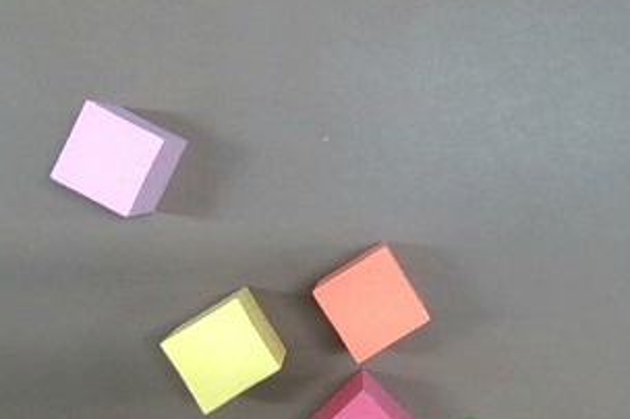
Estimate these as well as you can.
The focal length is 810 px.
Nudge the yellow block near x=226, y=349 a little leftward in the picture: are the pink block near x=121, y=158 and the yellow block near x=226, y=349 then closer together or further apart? closer together
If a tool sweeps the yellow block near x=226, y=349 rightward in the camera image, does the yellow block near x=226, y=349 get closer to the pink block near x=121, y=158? no
